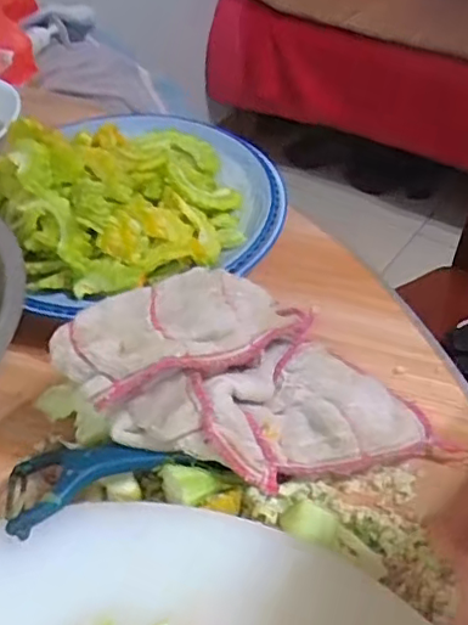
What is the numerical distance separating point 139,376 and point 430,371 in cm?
19.7

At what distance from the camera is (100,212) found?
1.516 feet

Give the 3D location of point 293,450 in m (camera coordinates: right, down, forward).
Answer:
(0.034, 0.079, 0.394)

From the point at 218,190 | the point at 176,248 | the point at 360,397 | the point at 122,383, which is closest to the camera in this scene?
the point at 122,383

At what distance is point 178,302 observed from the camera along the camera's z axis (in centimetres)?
39.7

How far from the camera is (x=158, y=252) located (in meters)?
0.47

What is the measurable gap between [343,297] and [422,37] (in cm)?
137.9

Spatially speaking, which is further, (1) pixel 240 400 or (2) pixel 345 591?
(1) pixel 240 400

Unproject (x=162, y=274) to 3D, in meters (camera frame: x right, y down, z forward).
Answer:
(-0.050, -0.027, 0.477)

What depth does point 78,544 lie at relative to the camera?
1.137ft

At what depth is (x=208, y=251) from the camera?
48.0 cm

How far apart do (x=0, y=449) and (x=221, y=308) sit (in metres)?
0.16

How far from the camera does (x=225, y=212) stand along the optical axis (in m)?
0.52

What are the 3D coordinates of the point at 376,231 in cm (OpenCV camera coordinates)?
(35.1, -20.0, 167.4)

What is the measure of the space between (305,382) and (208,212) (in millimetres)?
162

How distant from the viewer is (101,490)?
0.39 m

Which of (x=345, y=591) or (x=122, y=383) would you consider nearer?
(x=345, y=591)

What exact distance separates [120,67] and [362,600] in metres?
0.91

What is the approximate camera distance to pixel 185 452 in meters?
0.38

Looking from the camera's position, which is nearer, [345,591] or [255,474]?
[345,591]

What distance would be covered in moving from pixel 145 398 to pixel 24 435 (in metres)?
0.10

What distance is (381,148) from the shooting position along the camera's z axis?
1.59 meters

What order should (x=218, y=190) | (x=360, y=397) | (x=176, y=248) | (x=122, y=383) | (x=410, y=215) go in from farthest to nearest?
1. (x=410, y=215)
2. (x=218, y=190)
3. (x=176, y=248)
4. (x=360, y=397)
5. (x=122, y=383)
